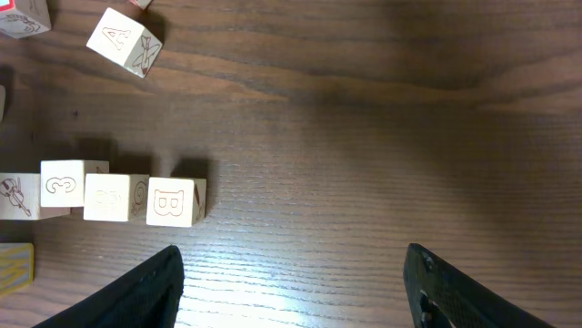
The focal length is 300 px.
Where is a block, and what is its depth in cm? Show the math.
Location: (122, 40)
Edges: (114, 62), (137, 23)
Size in pixels = √((137 - 114)² + (62 - 23)²) = 45 px
True size ≈ 3.0 cm
Distance from the camera = focal length · true size / size in pixels = 300 · 3.0 / 45 = 20.0 cm
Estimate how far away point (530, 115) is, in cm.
21.0
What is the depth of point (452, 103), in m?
0.213
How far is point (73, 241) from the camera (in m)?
0.219
